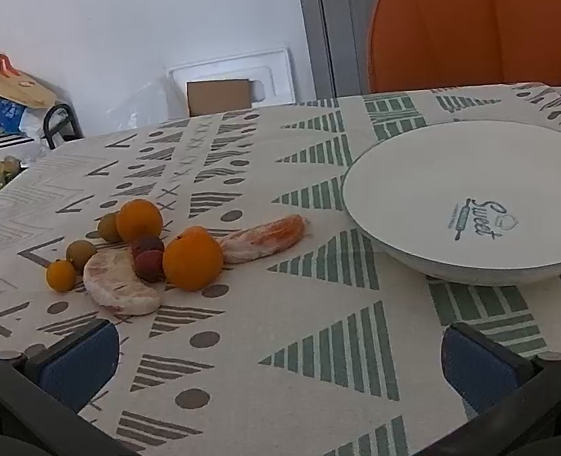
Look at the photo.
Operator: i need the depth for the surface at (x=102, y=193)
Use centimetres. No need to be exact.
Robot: Approximately 50 cm
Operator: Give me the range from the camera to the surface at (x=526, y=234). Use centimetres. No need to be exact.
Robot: Approximately 32 cm
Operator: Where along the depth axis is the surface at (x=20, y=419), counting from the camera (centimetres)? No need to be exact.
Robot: Approximately 7 cm
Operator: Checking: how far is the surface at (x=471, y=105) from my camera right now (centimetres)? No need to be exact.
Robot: Approximately 53 cm
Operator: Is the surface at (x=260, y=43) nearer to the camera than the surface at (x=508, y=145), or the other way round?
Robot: The surface at (x=508, y=145)
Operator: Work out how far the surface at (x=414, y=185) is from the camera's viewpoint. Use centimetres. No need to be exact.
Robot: Approximately 39 cm
